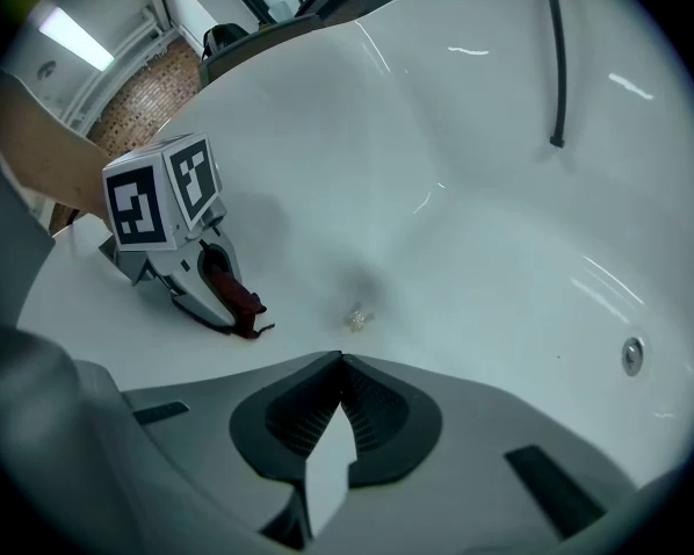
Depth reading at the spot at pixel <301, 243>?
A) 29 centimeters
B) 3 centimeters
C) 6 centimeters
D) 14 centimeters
A
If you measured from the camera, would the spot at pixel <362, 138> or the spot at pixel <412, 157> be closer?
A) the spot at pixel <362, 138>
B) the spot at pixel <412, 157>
A
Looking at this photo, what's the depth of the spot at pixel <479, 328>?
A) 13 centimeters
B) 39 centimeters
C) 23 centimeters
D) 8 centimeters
C
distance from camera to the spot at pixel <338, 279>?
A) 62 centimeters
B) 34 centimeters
B
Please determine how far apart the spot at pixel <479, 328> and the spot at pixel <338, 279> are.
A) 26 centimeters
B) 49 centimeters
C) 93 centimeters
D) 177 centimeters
A
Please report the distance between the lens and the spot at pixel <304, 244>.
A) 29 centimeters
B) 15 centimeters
A
